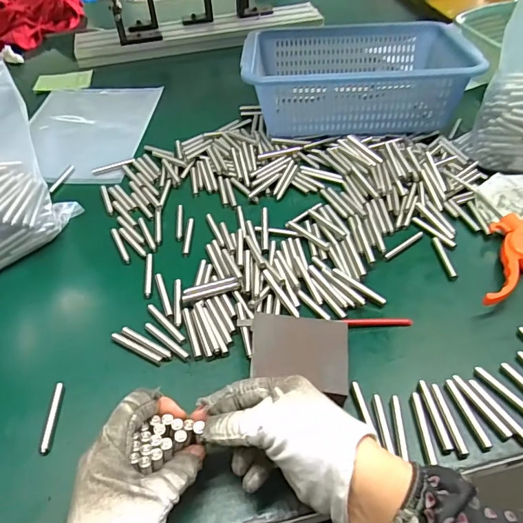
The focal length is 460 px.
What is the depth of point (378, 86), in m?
0.62
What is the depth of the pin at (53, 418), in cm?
37.4
